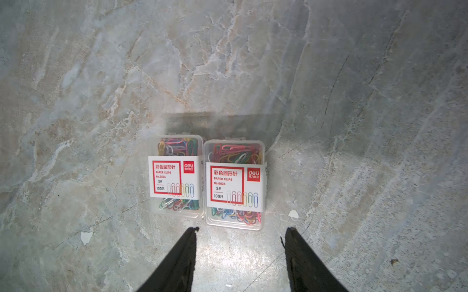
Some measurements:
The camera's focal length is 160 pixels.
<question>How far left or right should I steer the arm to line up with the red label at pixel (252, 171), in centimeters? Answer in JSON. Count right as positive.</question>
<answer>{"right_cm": 1.1}</answer>
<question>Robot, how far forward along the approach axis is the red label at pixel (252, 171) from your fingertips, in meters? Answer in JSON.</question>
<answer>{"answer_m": 0.044}</answer>
